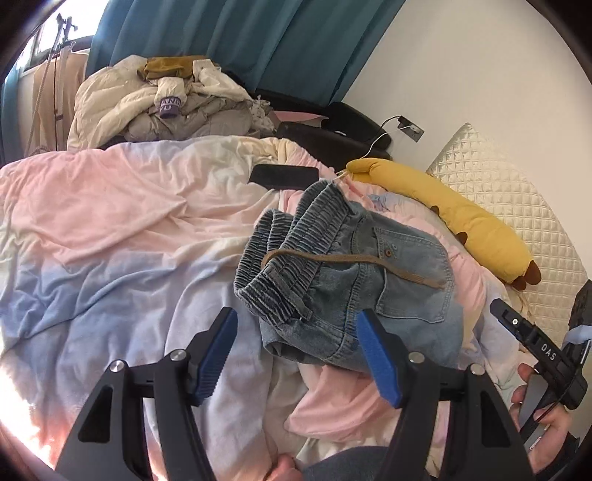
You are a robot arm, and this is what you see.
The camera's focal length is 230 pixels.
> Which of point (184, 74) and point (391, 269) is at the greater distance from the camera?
Point (184, 74).
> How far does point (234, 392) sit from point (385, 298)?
8.6in.
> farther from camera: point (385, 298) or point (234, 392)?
Point (385, 298).
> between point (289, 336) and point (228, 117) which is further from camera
Point (228, 117).
